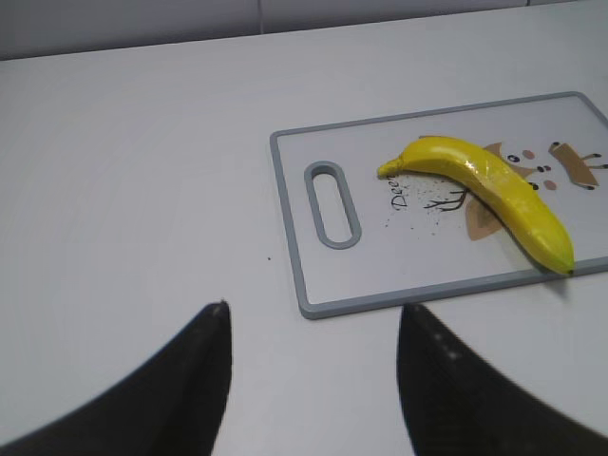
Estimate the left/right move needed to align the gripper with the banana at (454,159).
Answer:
Looks like 13.4 cm right.
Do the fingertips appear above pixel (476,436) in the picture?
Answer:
Yes.
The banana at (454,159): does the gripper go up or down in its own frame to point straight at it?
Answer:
It's down.
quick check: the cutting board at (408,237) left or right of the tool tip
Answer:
My answer: right.
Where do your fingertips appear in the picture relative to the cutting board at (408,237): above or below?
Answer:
The fingertips appear below the cutting board at (408,237) in the picture.
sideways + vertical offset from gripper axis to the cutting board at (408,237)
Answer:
Shift 8.7 cm right and 9.3 cm down.
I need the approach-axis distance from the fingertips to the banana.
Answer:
32.8 cm in the pointing direction.
